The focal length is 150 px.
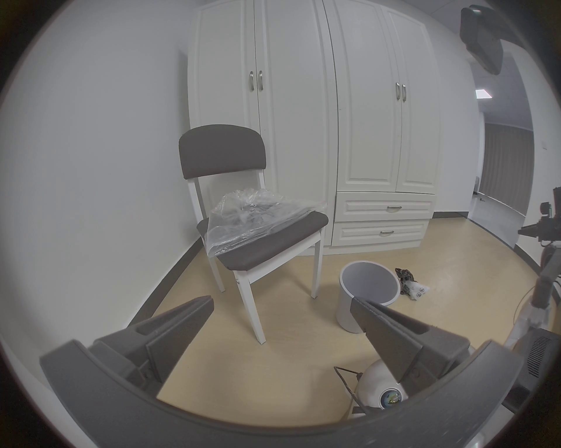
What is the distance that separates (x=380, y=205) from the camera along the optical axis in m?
0.81

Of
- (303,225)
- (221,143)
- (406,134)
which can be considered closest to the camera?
(303,225)

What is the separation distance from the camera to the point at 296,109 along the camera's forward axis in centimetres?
63.6

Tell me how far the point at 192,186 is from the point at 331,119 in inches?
28.52

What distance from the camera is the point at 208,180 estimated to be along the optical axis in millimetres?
808

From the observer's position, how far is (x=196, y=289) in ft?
2.53

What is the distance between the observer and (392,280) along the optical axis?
1.562 feet

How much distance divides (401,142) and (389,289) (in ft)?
2.62

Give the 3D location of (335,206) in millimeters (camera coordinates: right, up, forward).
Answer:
(324, 110, 847)

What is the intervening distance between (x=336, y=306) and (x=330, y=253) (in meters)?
0.42

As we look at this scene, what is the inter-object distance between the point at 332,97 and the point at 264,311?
1.10 metres

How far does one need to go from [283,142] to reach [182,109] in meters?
0.89

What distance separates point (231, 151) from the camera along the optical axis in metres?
0.58

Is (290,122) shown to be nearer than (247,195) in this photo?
No

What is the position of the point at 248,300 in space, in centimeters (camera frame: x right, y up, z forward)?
(-8.7, -20.8, 38.5)

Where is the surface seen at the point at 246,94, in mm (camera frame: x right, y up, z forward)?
(-169, 660, 604)

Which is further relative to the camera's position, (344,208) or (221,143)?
(344,208)

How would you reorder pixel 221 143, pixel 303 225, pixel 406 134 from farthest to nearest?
1. pixel 406 134
2. pixel 221 143
3. pixel 303 225

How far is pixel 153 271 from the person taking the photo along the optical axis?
0.66m

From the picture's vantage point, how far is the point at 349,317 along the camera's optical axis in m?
0.49

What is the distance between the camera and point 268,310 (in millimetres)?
652

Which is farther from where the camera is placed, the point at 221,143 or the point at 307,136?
the point at 307,136

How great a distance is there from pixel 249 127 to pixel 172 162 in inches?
23.00
